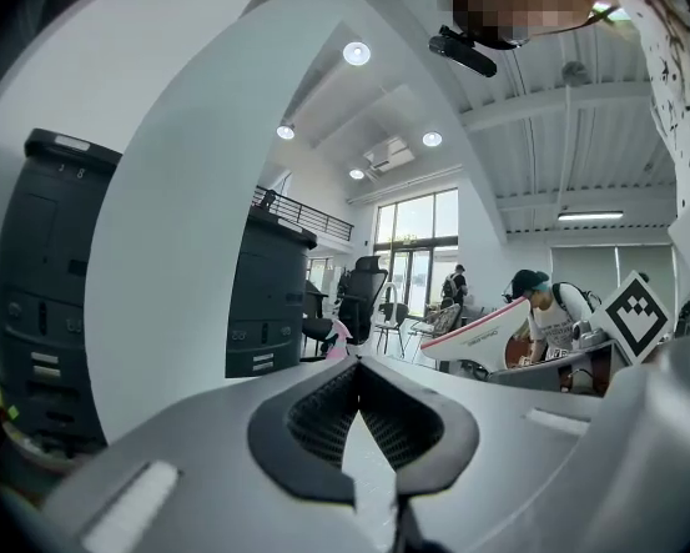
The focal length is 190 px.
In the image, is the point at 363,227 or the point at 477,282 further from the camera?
the point at 363,227

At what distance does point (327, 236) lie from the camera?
713.0 centimetres

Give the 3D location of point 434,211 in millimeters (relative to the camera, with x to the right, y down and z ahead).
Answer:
(2802, -2030, 5283)

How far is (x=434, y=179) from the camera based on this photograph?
505.0cm

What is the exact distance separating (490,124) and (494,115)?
96mm

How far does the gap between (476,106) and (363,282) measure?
2065 mm

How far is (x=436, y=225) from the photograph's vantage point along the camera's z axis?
206.45 inches

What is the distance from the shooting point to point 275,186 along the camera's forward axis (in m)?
6.10

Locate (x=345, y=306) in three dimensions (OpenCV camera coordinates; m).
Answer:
(-0.002, 0.268, 1.669)

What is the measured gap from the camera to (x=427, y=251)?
214.55 inches

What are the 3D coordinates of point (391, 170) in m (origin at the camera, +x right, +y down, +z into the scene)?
(1.607, -3.786, 5.970)

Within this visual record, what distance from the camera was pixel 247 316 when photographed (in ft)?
2.22

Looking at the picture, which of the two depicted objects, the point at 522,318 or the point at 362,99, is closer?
the point at 522,318

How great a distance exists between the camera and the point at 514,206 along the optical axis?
228.2 cm

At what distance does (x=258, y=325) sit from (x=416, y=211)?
625.2cm

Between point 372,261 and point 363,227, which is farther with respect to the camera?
point 363,227

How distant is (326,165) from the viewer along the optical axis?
6424 mm

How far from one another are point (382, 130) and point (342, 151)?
1.70m

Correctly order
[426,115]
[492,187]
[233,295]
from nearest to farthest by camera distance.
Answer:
1. [233,295]
2. [492,187]
3. [426,115]

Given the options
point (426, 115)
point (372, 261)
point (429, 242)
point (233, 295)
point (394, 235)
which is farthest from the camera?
point (394, 235)

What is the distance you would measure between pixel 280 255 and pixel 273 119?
0.57 meters

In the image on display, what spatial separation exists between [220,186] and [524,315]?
0.44 metres

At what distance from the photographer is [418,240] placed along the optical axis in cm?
568.9
